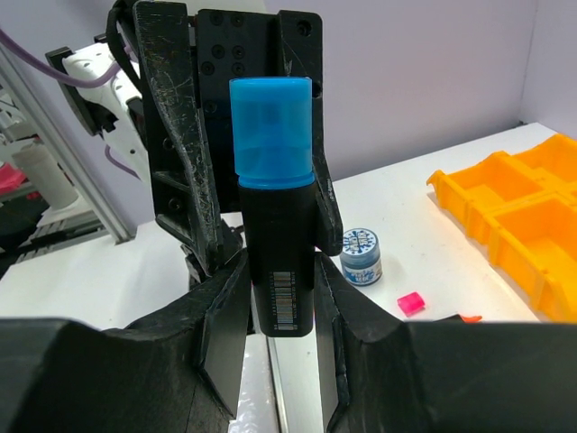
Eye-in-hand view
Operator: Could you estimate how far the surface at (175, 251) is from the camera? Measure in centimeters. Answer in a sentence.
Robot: The surface at (175, 251) is at a depth of 75.2 centimeters.
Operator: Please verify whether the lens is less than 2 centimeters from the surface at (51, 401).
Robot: No.
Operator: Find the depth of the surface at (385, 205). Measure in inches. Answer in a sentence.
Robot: Measured from the camera, the surface at (385, 205) is 28.3 inches away.
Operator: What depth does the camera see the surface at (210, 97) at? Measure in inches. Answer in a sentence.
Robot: Looking through the camera, the surface at (210, 97) is about 6.7 inches away.
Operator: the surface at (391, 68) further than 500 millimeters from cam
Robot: Yes.
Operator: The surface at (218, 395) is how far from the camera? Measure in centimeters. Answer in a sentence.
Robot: The depth of the surface at (218, 395) is 7.8 centimeters.
